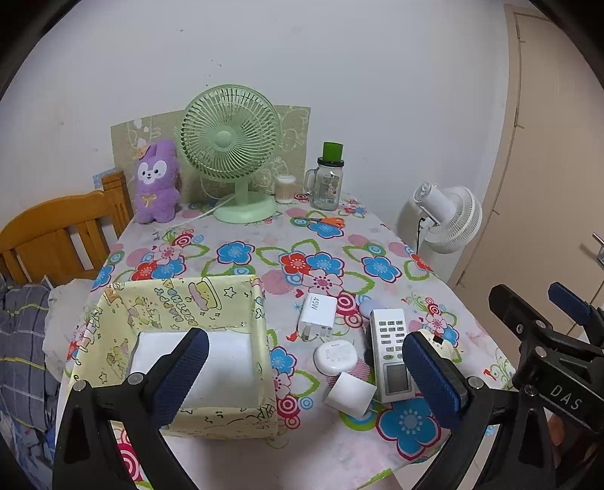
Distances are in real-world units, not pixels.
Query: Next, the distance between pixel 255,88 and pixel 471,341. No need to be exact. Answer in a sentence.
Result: The distance from pixel 255,88 to pixel 471,341 is 76cm.
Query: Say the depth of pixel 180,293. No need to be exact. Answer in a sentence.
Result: In camera coordinates, pixel 180,293 has a depth of 23cm.
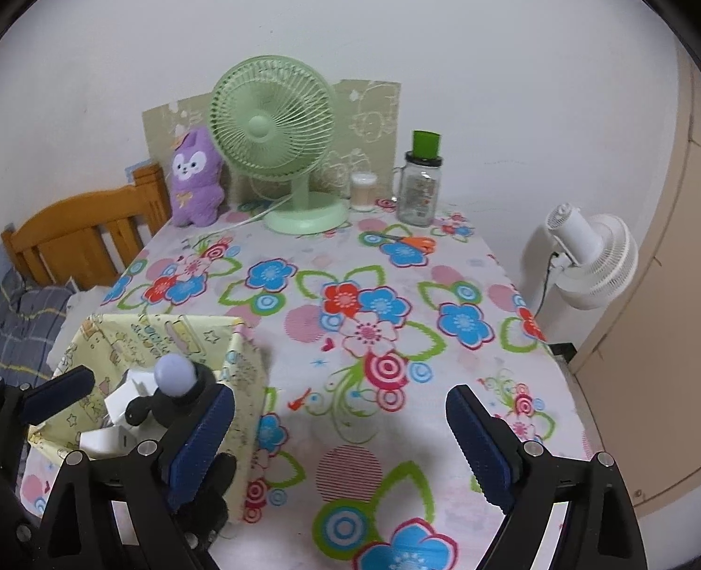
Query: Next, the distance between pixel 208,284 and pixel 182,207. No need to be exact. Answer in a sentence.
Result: The distance from pixel 208,284 to pixel 182,207 is 25cm.
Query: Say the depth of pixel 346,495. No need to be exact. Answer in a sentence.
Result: In camera coordinates, pixel 346,495 has a depth of 20cm.
